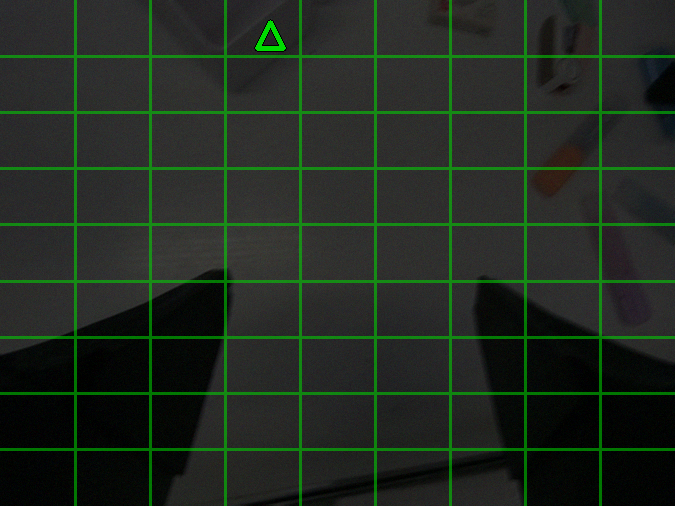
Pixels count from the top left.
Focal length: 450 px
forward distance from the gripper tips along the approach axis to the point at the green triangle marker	23.0 cm.
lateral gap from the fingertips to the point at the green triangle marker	Left: 6.5 cm.
